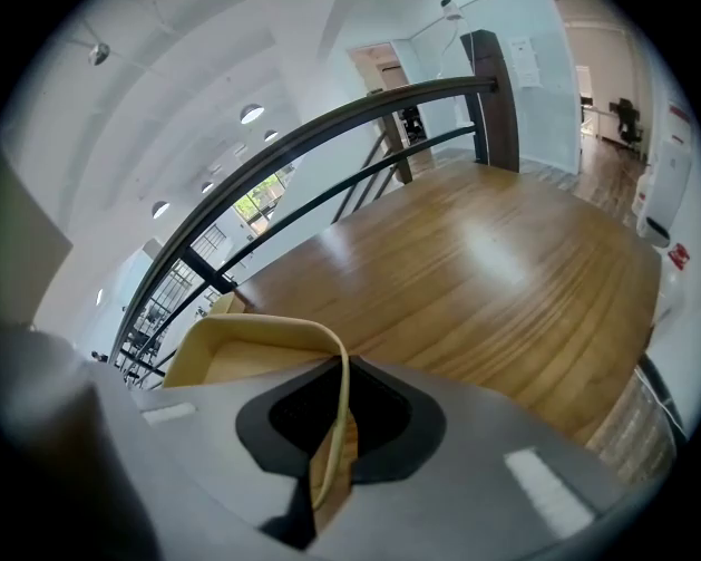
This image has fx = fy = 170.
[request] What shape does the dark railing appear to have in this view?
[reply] It appears as a long curved arc.
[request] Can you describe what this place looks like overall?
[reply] A shiny wooden tabletop sits beside a dark railing in a bright indoor space with pale walls. A yellowish open container is by the gripper at the bottom. Doorways and an office-style chair can be seen in the background.
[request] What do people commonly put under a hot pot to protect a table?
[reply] A trivet
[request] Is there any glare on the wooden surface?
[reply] Yes, bright light reflects off its glossy finish.
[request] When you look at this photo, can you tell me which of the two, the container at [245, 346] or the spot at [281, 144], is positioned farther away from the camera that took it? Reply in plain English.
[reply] the spot at [281, 144]
